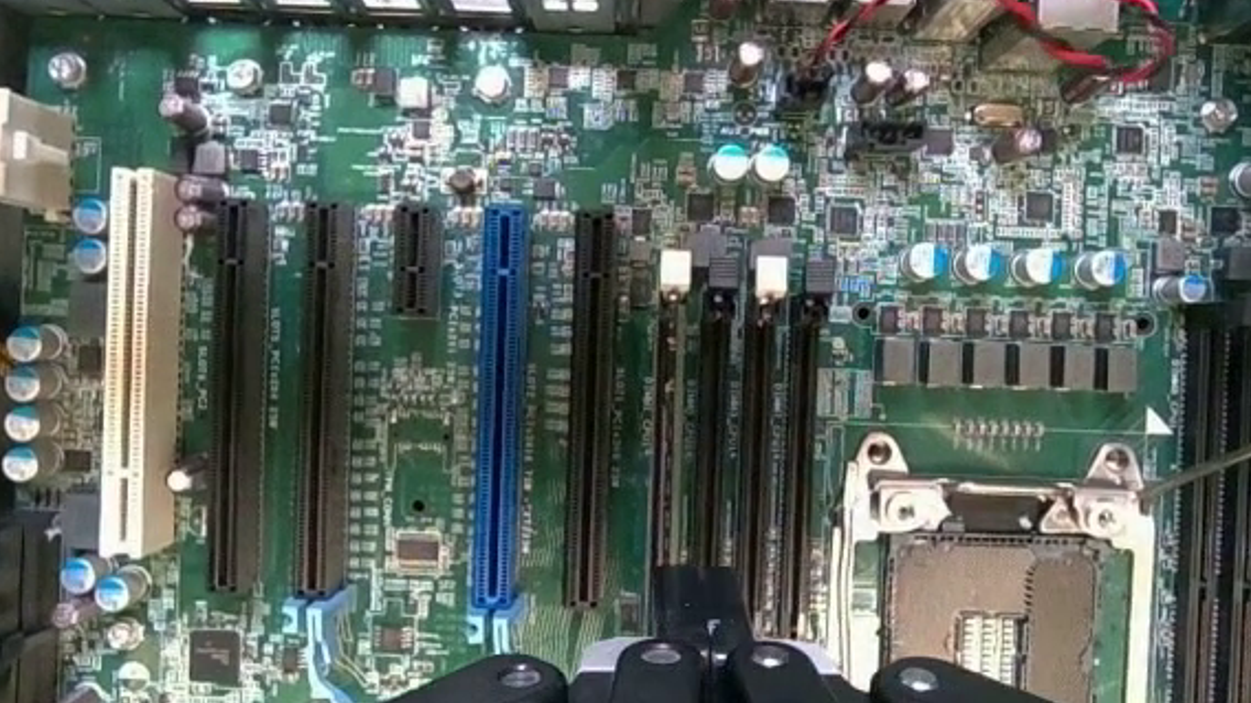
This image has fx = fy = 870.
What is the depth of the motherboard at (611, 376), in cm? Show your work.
Real span ≈ 26.6 cm
Opposite edges: (59, 420), (1183, 331)
Span in pixels = √((1183 − 59)² + (420 − 331)²) = 1128 px
Depth = focal length × real span / span in pixels = 870 × 26.6 / 1128 = 20.5 cm
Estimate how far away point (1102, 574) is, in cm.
20.3
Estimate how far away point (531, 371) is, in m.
0.204
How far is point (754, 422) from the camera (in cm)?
20.1
